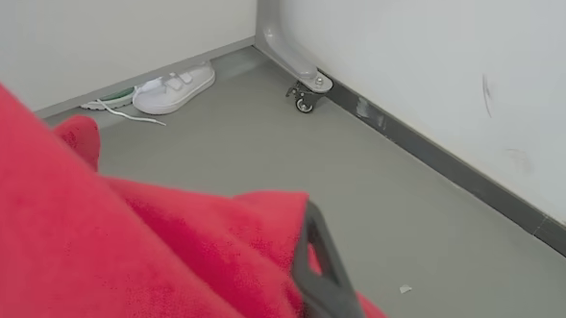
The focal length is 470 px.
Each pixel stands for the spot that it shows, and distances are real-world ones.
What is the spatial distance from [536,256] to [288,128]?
0.44 meters

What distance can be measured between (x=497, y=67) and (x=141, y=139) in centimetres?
56.0

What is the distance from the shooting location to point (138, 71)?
0.80 meters

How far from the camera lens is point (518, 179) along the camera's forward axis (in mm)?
704

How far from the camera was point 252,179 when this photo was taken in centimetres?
76.7

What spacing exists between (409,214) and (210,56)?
1.484 ft

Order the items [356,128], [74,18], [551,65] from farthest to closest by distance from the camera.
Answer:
[356,128]
[74,18]
[551,65]

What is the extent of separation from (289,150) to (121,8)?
0.34 m

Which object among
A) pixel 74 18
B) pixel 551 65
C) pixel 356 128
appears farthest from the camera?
pixel 356 128

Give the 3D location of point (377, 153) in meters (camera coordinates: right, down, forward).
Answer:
(0.162, -0.009, 0.832)

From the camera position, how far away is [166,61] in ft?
2.70

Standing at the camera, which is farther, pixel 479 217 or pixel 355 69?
pixel 355 69

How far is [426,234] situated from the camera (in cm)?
70.8

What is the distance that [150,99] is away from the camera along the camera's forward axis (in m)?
0.85

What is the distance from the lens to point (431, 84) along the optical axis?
75.1 cm

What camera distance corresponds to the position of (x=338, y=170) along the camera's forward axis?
2.611 feet

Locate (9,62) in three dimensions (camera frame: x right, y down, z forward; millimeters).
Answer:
(-373, -131, 641)

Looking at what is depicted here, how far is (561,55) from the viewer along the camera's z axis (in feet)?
1.95

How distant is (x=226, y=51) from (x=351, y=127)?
272mm

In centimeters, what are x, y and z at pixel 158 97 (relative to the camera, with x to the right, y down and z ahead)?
(-22.3, -10.9, 85.2)

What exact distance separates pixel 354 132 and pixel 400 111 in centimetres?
9.2

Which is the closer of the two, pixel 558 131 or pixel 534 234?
pixel 558 131

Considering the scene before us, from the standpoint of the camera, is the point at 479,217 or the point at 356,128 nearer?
the point at 479,217
